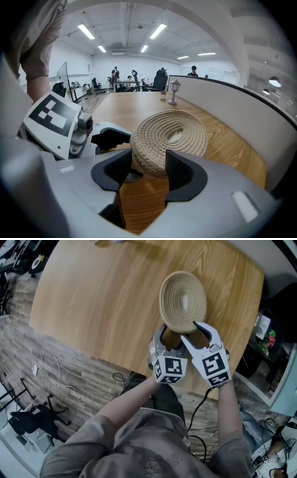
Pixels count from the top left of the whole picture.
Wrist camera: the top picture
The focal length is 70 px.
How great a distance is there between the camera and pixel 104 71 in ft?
14.109

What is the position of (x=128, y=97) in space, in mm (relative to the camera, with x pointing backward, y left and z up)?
(-660, 192, 183)

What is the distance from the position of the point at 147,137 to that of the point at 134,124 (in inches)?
6.63

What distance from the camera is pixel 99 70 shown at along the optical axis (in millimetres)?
4160

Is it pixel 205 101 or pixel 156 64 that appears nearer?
pixel 205 101

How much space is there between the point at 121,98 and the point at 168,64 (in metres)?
6.570

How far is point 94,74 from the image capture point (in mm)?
4205

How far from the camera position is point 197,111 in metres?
0.455

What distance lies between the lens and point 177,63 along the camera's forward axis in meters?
5.162

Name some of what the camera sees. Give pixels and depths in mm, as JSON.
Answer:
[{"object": "small lantern-shaped lamp", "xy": [174, 88], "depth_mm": 487}]

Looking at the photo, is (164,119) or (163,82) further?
(163,82)

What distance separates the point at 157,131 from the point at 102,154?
132mm

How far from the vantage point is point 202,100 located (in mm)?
505

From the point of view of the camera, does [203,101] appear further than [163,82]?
No

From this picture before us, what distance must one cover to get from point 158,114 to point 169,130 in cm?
6.2

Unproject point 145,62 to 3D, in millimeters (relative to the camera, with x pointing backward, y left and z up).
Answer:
(-4837, 198, 4359)

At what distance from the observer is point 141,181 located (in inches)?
4.95
